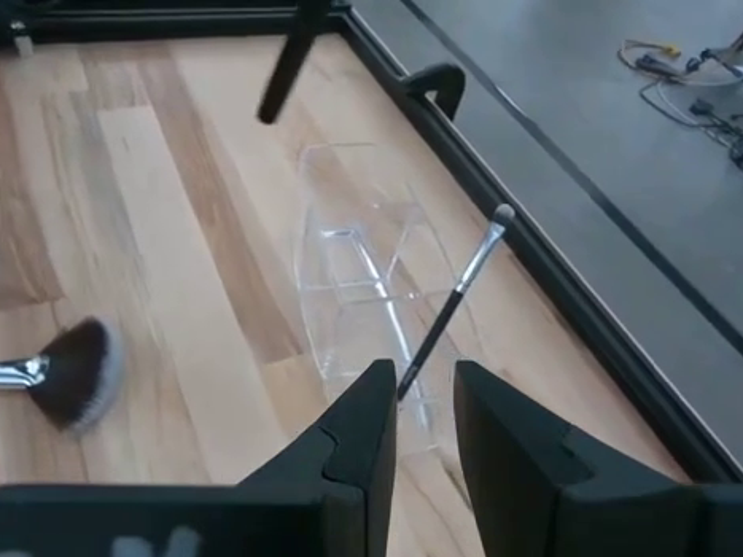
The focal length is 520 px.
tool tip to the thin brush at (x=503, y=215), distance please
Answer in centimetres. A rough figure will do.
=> Approx. 17 cm
